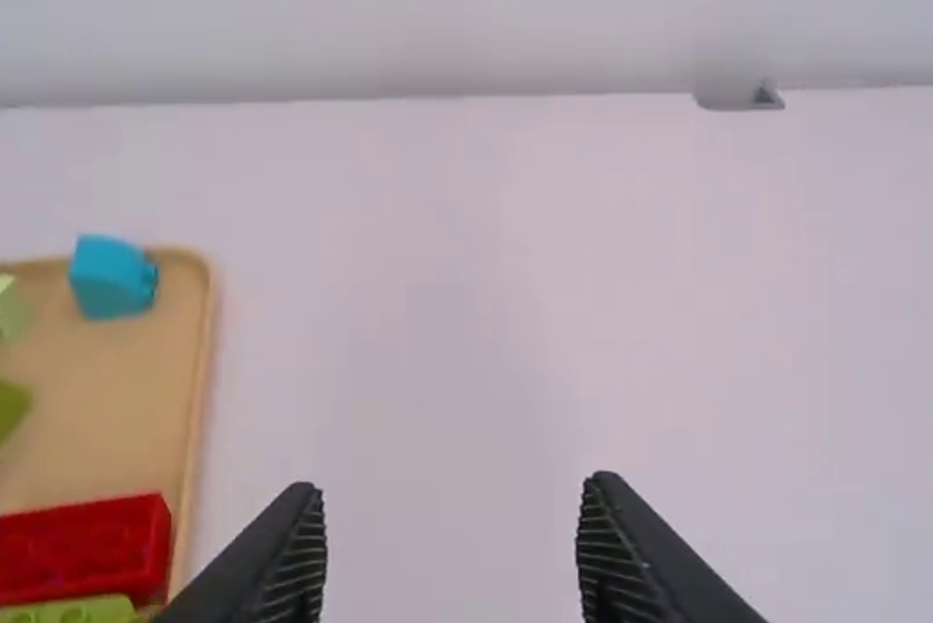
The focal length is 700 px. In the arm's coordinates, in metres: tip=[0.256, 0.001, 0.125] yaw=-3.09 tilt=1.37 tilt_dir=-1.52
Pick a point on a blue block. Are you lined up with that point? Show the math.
Blue block: at (111, 277)
Where the gripper would land if it went straight down: below the image
Error right in the image ≈ -0.168 m
Error up in the image ≈ 0.211 m
Image right, in the arm's axes = (cos(yaw), sin(yaw)) = (cos(-3.09), sin(-3.09)) = (-0.999, -0.052)
Image up, in the arm's axes = (-sin(yaw), cos(yaw)) = (0.052, -0.999)
Move = error right × image right + error up × image up = -0.168 × (-0.999, -0.052) + 0.211 × (0.052, -0.999) = (0.179, -0.202) m
Goal = tip + move = (0.256, 0.001) + (0.179, -0.202) = (0.435, -0.201) m
Distance to move = √(0.179² + (-0.202)²) = 0.270 m
Lined up (within 0.02 m)? 0.270 ≥ 0.02, so no
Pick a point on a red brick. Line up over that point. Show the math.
Red brick: at (61, 550)
Where the gripper would land if it went straight down: below the image
Error right in the image ≈ -0.136 m
Error up in the image ≈ 0.073 m
Image right, in the arm's axes = (cos(yaw), sin(yaw)) = (cos(-3.09), sin(-3.09)) = (-0.999, -0.052)
Image up, in the arm's axes = (-sin(yaw), cos(yaw)) = (0.052, -0.999)
Move = error right × image right + error up × image up = -0.136 × (-0.999, -0.052) + 0.073 × (0.052, -0.999) = (0.140, -0.066) m
Goal = tip + move = (0.256, 0.001) + (0.140, -0.066) = (0.396, -0.065) m
Distance to move = √(0.140² + (-0.066)²) = 0.155 m
Lined up before the move (within 0.02 m)? 0.155 ≥ 0.02, so no
